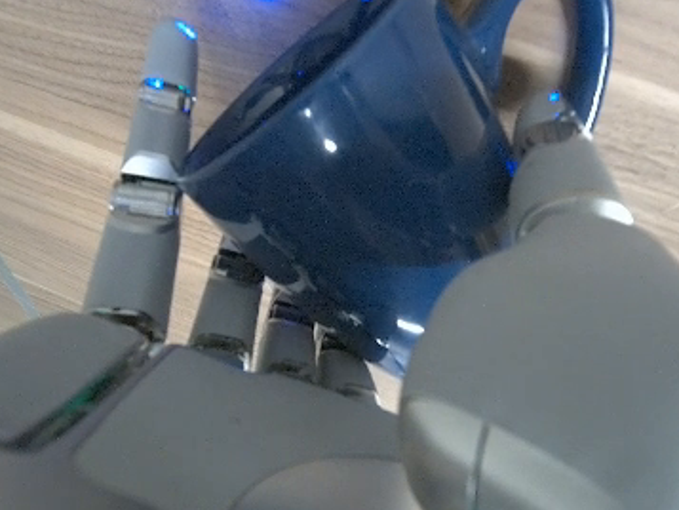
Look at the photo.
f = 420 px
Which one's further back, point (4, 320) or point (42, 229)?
Checking point (4, 320) against point (42, 229), the farther from the camera turns out to be point (4, 320).

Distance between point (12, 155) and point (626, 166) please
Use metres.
Between point (12, 155) and point (626, 166), the distance is 0.282 meters.

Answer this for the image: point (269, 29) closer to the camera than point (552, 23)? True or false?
false

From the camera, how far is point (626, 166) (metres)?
From where the picture was taken, point (626, 166) is about 0.128 meters away.

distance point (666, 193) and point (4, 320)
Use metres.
The actual distance between point (666, 193) and point (4, 320) is close to 0.456 meters.

